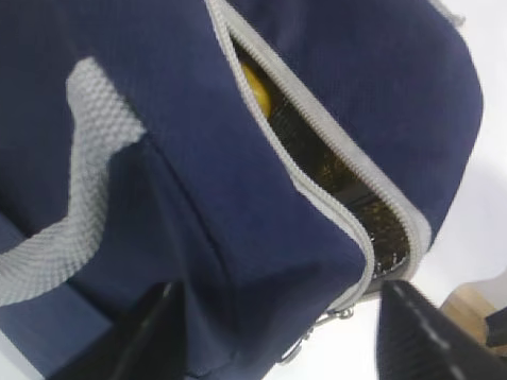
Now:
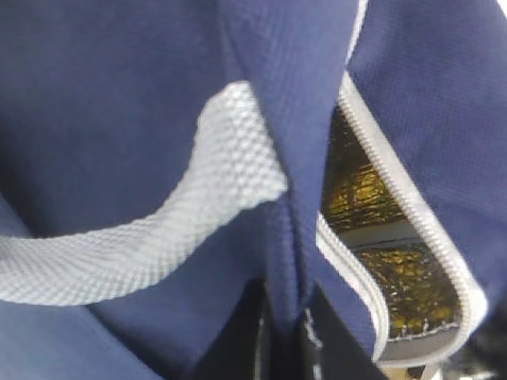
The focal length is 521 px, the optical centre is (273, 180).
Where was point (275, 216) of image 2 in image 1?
[144, 163]
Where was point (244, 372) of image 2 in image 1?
on the gripper
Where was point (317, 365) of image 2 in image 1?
on the gripper
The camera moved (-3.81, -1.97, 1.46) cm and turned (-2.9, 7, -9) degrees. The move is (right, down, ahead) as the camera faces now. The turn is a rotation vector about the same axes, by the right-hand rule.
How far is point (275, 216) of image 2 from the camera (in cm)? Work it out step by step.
Match in image 1: (144, 163)
Lens distortion: small
Without the rotation = (144, 163) rotated by (2.9, -7, 9) degrees = (80, 109)
Shift in x = 80 - 275 = -195 px
Pixels from centre = 80 - 273 = -193 px
Depth = (focal length · move right - pixels from centre · move ahead) / shift = (521 · (-3.81) - (-193) · 1.46) / (-195) = (-1985.01 - (-281.78)) / (-195) = -1703.23 / (-195) = 8.7 cm
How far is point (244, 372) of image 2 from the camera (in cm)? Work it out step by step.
Match in image 1: it moves with the camera, so can't triangulate
Estimated depth ≈ 8.0 cm
